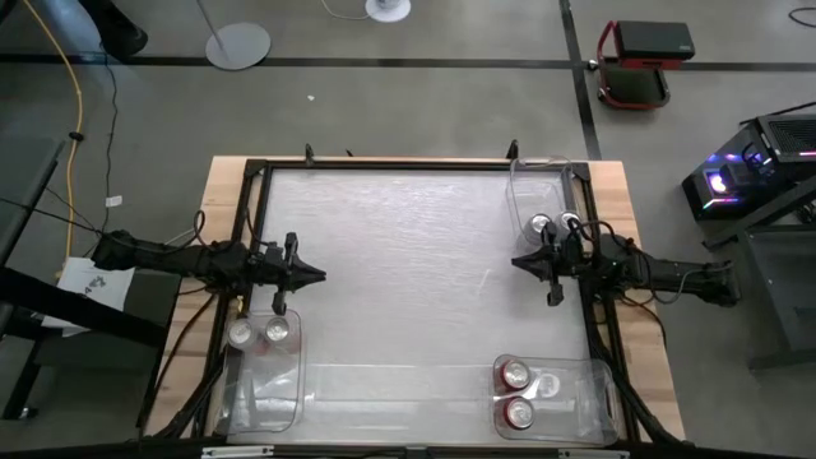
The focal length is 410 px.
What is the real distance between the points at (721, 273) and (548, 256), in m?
0.354
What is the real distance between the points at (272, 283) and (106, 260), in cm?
36.2
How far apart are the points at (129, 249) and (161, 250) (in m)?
0.063
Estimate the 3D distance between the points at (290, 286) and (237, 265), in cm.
11.4
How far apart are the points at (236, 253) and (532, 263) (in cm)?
60.8
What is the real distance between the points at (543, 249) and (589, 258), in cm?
9.5
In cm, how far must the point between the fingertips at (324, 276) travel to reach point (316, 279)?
1.9
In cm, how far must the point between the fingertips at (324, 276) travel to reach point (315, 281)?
2.2
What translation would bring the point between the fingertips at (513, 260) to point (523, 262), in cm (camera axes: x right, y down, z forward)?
1.9, 0.2, -1.1
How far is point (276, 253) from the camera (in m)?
0.827
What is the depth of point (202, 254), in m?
0.860
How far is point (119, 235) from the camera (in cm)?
86.1
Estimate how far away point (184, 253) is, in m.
0.862
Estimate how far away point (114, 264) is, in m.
0.885
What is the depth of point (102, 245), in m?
0.897
